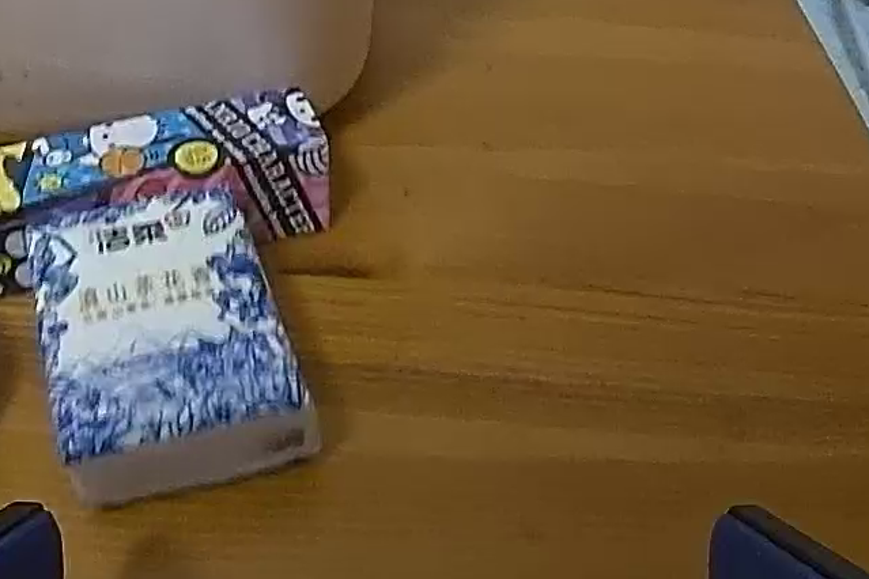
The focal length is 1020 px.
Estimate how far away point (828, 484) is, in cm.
19.3
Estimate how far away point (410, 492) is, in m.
0.190
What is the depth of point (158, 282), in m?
0.194
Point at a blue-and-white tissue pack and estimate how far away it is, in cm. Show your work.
Location: (170, 363)
Edge pixels: (45, 367), (278, 318)
Span in the image = √((278 - 45)² + (367 - 318)²) = 238 px
True span ≈ 4.5 cm
Distance from the camera = focal length · true span / span in the image = 1020 · 4.5 / 238 = 19.3 cm
